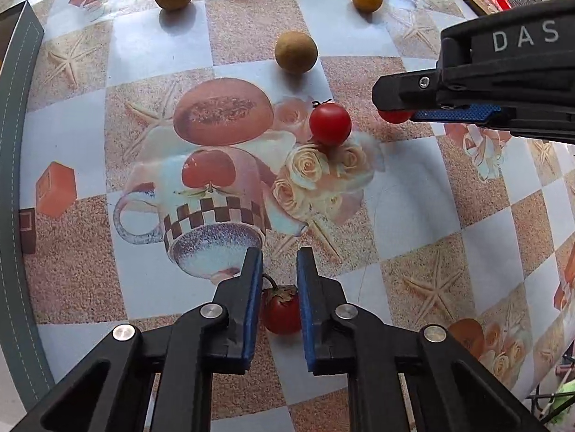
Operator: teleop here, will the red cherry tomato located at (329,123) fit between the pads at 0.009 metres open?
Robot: no
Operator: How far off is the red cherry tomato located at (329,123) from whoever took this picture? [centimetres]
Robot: It's roughly 13.8 centimetres from the lens.
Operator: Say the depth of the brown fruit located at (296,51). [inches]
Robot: Its depth is about 5.6 inches.
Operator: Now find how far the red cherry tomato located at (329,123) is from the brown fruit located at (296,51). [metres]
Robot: About 0.044 metres.
